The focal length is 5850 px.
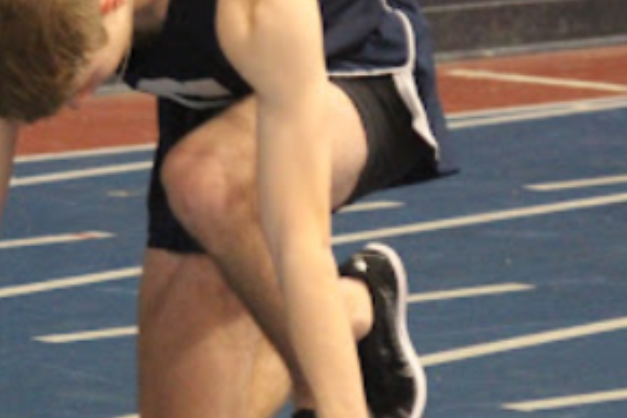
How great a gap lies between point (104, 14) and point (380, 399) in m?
2.54

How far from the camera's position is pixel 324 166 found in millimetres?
8680

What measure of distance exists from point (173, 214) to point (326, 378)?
1.33 meters

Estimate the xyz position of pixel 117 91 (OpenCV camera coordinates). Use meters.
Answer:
(-0.68, -0.40, 20.15)

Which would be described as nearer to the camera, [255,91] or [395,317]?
[255,91]

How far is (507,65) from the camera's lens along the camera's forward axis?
21.5m

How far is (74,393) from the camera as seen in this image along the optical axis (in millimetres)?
11396

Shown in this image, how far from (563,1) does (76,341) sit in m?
10.5

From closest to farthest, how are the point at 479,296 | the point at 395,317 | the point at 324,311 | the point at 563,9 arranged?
the point at 324,311 < the point at 395,317 < the point at 479,296 < the point at 563,9

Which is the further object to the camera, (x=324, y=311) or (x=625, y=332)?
(x=625, y=332)

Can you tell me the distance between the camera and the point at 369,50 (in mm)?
9977

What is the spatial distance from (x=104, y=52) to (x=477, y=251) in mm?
6234

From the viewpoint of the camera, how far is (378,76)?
9.99 m

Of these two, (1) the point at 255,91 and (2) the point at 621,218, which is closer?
(1) the point at 255,91

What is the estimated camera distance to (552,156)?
17085 mm

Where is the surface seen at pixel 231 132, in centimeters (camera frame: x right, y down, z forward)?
(-13, -12, 945)

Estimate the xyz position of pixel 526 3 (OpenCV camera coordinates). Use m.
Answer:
(0.82, -0.79, 22.47)

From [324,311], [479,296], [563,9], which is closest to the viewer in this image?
[324,311]

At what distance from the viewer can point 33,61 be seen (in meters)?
7.87

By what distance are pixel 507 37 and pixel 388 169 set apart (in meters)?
12.3

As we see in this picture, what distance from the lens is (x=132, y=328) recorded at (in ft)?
41.3

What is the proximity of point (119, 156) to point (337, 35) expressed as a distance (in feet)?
25.0

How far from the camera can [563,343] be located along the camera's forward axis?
39.7 feet
